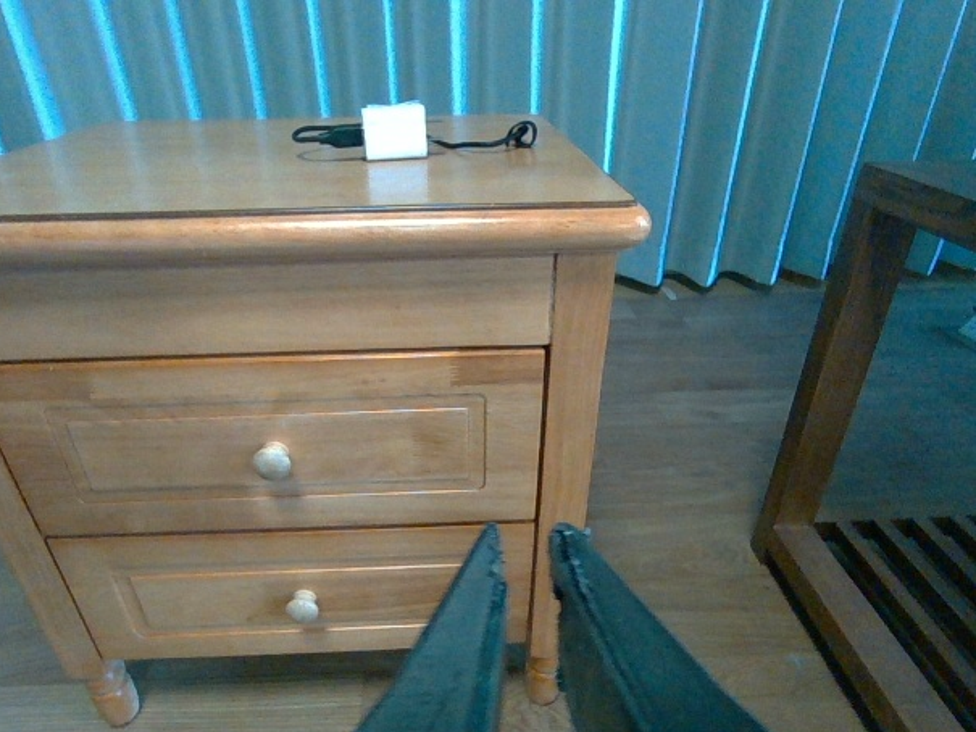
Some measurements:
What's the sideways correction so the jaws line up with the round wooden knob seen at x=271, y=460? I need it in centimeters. 13.5 left
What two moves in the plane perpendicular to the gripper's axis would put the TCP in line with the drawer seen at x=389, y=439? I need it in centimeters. 5.8 left / 17.9 down
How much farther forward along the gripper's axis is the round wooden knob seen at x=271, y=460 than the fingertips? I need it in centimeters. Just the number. 27.3
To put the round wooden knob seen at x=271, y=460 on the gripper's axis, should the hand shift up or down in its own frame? down
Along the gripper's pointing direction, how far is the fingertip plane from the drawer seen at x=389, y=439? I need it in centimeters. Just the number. 29.3
